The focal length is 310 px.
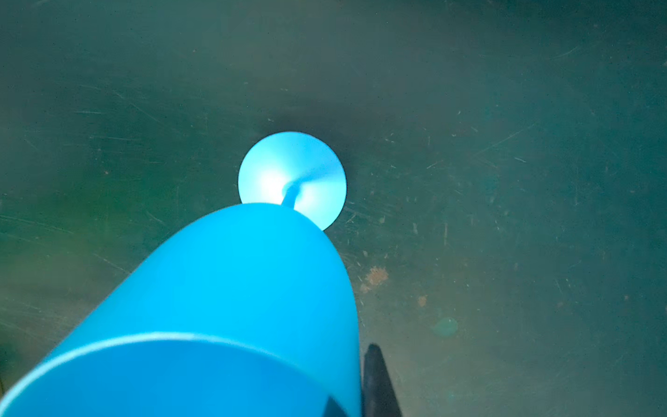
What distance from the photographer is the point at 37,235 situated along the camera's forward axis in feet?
0.79

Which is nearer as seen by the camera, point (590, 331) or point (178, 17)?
point (178, 17)

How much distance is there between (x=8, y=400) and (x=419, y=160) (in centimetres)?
22.0

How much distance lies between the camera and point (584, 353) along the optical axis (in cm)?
25.3

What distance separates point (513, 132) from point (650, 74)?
12.0cm

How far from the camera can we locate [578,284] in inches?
9.65

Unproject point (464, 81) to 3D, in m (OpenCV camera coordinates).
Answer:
(0.099, -0.090, 0.225)

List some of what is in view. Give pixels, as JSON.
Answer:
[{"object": "blue wine glass", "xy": [242, 297]}]

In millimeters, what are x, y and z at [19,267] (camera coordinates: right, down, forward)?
(-222, 38, 243)

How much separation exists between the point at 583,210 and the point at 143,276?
292 mm

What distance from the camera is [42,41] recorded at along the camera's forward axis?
0.22 meters

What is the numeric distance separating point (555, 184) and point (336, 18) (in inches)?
8.08

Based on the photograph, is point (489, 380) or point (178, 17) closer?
point (178, 17)

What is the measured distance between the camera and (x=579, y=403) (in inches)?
10.21

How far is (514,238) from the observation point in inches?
9.44

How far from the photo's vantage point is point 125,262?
0.24 meters

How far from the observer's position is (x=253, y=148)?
22.3 centimetres

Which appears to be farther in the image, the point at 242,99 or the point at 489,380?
the point at 489,380
